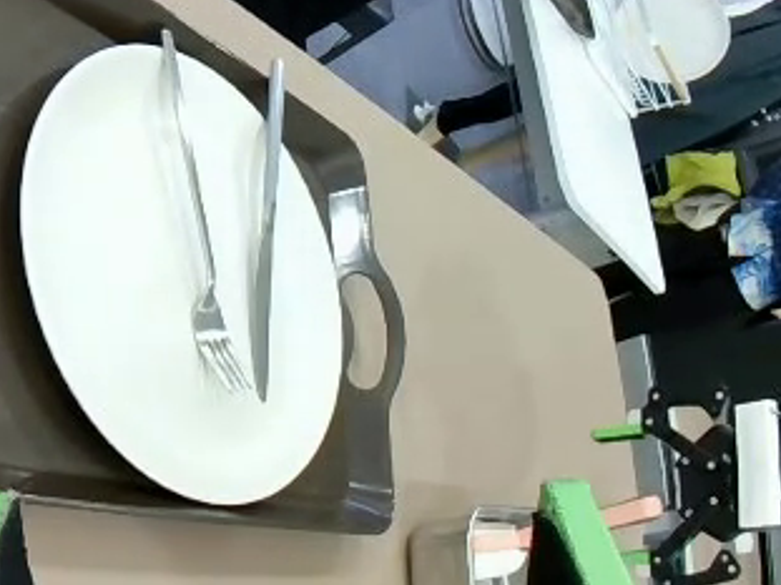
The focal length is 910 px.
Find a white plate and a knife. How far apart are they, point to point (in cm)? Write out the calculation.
White plate: at (121, 272), depth ≈ 45.4 cm
Knife: at (264, 232), depth ≈ 55.1 cm
Offset in the image plane ≈ 7.5 cm
Depth offset = 55.1 - 45.4 = 9.7 cm
Straight-line distance = sqrt(offset in the image plane^2 + depth offset^2) = sqrt(7.5^2 + 9.7^2) = 12.3 cm
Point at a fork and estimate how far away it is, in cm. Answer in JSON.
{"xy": [209, 320], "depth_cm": 49.6}
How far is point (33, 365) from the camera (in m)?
0.404
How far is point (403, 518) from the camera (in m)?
0.638
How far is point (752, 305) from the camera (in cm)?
303.3
